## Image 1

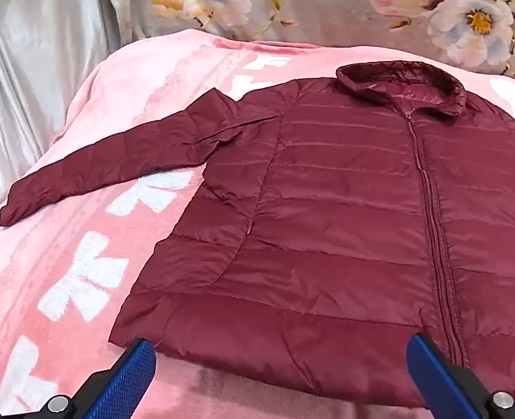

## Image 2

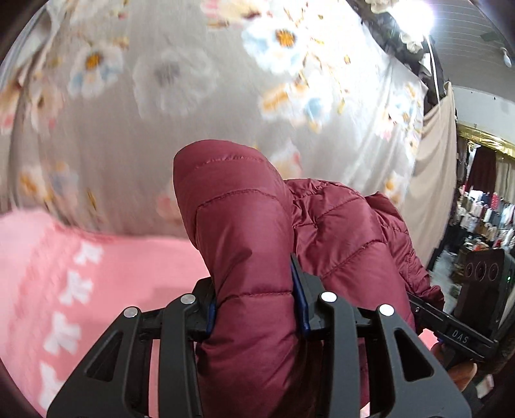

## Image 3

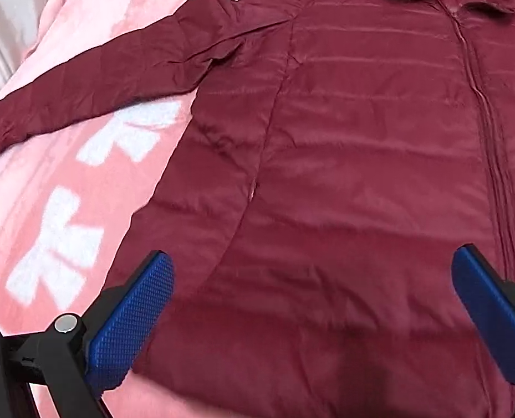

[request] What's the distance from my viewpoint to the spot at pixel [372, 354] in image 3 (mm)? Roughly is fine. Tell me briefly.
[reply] Estimated at 148 millimetres.
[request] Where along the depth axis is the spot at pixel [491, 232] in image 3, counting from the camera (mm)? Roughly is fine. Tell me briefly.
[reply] It's 175 millimetres away.
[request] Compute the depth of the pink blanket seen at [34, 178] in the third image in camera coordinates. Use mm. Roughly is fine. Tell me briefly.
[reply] The camera is 311 millimetres from the pink blanket seen at [34, 178] in the third image.
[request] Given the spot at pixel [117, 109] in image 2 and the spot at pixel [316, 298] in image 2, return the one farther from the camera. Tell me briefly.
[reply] The more distant is the spot at pixel [117, 109] in image 2.
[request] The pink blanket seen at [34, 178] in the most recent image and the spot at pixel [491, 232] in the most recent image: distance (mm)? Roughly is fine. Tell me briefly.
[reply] I get 411 millimetres.
